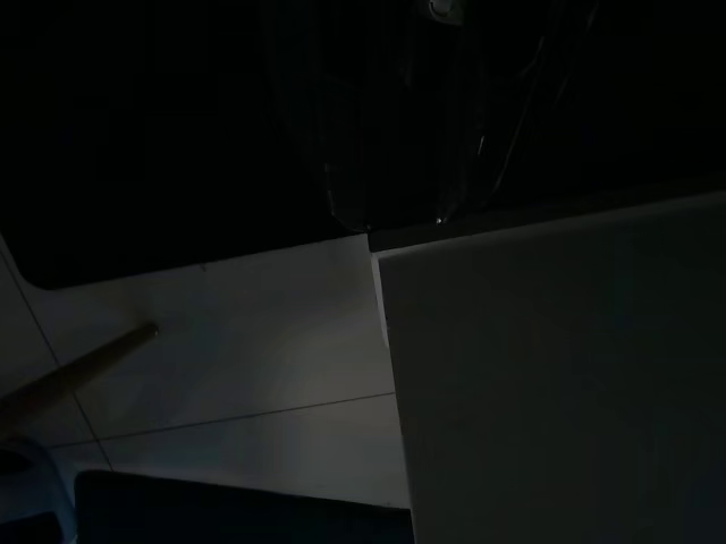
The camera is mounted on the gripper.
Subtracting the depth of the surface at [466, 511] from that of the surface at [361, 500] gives 62.6 cm.
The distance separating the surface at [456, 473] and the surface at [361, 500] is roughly 68.3 cm.
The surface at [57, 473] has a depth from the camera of 78.2 cm.
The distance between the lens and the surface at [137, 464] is 80.7 cm.
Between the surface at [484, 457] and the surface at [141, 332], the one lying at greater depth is the surface at [141, 332].
